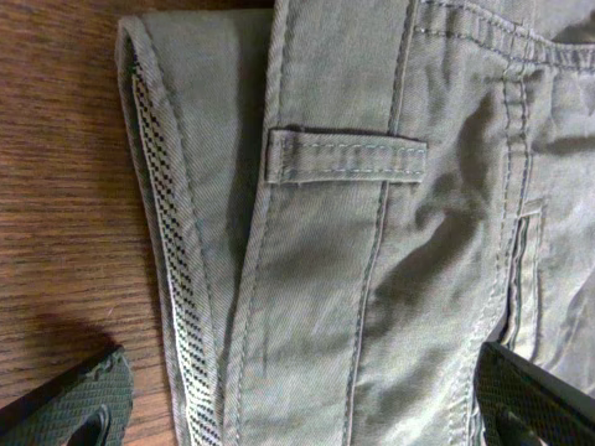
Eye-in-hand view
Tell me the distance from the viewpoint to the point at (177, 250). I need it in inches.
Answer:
~3.5 in.
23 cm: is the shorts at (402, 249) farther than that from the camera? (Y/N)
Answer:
N.
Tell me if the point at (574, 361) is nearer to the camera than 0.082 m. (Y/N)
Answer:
N.
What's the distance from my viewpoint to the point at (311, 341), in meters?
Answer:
~0.105 m.
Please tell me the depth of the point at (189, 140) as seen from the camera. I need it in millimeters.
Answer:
~79 mm.
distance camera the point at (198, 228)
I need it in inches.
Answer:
~3.4 in.
